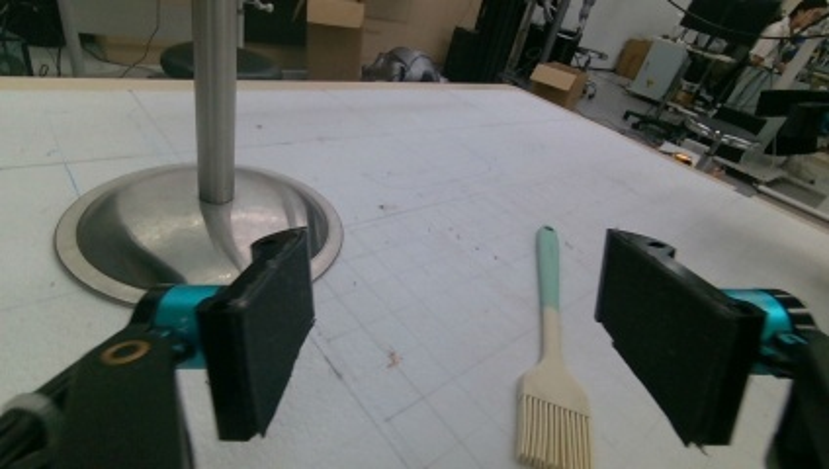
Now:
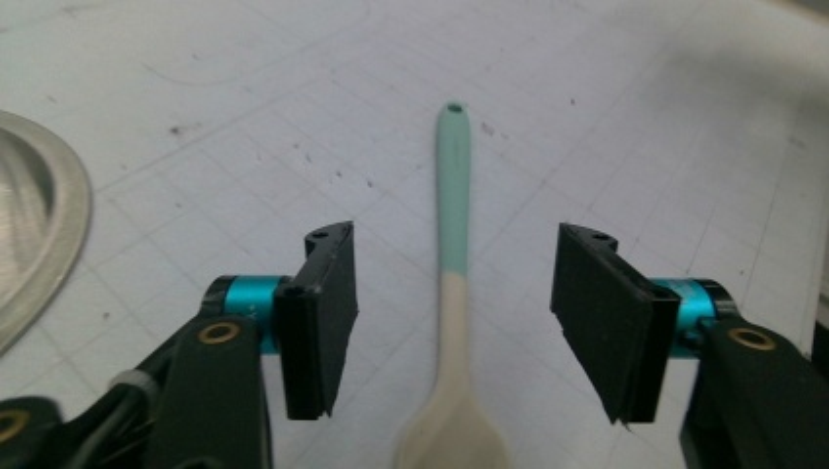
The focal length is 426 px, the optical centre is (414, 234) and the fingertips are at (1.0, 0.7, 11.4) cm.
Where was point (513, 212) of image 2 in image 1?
[587, 290]
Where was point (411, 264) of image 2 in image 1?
[523, 301]
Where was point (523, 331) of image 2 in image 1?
[593, 351]
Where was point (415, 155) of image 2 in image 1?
[523, 249]
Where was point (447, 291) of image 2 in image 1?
[547, 316]
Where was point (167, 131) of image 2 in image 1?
[377, 206]
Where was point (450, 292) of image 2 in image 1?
[549, 317]
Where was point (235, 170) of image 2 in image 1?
[417, 233]
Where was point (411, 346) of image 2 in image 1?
[524, 340]
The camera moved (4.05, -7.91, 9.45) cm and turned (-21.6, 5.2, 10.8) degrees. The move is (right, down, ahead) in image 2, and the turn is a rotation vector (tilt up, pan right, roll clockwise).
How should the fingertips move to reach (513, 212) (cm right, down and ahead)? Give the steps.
In image 1: (587, 290)
Lens distortion: small
Without the rotation = (587, 290) rotated by (21.6, -5.2, -10.8) degrees = (541, 98)
Shift in y = 98 - 212 = -114 px
Pixels from centre = 98 - 234 = -136 px
Depth = (focal length * move down - pixels from centre * move ahead) / shift = (426 * (-7.91) - (-136) * 9.45) / (-114) = (-3369.66 - (-1285.2)) / (-114) = -2084.46 / (-114) = 18.3 cm
Right of the camera = (x - centre x) * depth / focal length = (513 - 414) * 18.3 / 426 = 4.3 cm
Down from the camera = (y - centre y) * depth / focal length = (212 - 234) * 18.3 / 426 = -0.9 cm
Offset = (right, down, depth) - fingertips = (4.3, -0.9, 18.3) - (1.0, 0.7, 11.4) = (3.3, -1.6, 6.9) cm
Would the fingertips close on that exact spot? no
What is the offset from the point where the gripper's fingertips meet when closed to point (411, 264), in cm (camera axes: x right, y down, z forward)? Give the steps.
In image 1: (523, 301)
Lens distortion: small
Without the rotation = (523, 301) rotated by (21.6, -5.2, -10.8) degrees = (479, 121)
Shift in y = 121 - 264 = -143 px
Pixels from centre = 121 - 234 = -113 px
Depth = (focal length * move down - pixels from centre * move ahead) / shift = (426 * (-7.91) - (-113) * 9.45) / (-143) = (-3369.66 - (-1067.85)) / (-143) = -2301.81 / (-143) = 16.1 cm
Right of the camera = (x - centre x) * depth / focal length = (411 - 414) * 16.1 / 426 = -0.1 cm
Down from the camera = (y - centre y) * depth / focal length = (264 - 234) * 16.1 / 426 = 1.1 cm
Offset = (right, down, depth) - fingertips = (-0.1, 1.1, 16.1) - (1.0, 0.7, 11.4) = (-1.1, 0.4, 4.7) cm
Would the fingertips close on that exact spot? no
